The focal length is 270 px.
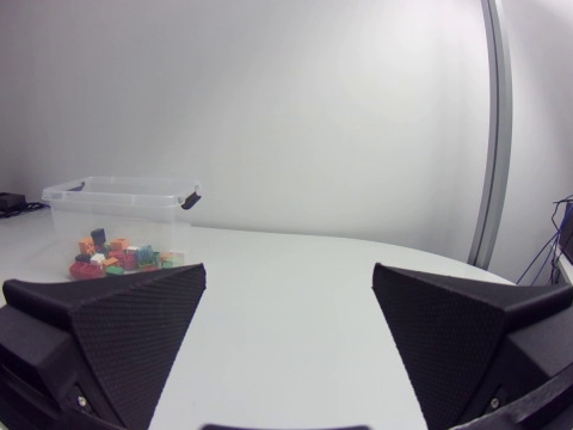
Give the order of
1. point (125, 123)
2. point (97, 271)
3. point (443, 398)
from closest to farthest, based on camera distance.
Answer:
point (443, 398) → point (97, 271) → point (125, 123)

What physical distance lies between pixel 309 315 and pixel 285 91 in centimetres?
60.2

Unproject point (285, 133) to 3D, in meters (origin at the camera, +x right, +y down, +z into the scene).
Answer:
(-0.002, -0.234, 0.754)

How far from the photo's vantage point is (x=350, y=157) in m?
0.771

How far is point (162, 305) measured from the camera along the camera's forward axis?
72 millimetres

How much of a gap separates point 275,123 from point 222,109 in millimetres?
162

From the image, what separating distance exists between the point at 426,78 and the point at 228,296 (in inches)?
32.74

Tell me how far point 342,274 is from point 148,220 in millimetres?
394

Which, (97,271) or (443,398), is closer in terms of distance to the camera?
(443,398)

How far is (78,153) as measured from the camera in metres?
0.760

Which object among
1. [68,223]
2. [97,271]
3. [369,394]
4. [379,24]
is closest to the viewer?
[369,394]

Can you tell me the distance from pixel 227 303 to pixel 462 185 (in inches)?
32.56

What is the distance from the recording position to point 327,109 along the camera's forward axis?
735 millimetres

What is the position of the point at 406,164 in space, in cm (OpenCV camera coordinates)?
(37.2, -15.5, 77.4)

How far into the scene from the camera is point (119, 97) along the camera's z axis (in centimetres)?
71.5

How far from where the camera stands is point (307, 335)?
14.28 inches

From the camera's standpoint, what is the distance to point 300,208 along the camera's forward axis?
2.659 feet

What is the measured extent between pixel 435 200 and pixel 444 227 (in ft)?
0.367

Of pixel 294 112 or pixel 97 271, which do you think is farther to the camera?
pixel 294 112

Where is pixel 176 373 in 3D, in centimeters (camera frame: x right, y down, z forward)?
(-13.0, 18.8, 26.2)

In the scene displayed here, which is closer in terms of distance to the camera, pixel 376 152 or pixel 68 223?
pixel 68 223

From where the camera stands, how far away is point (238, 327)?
0.367 meters

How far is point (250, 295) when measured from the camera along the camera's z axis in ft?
1.508
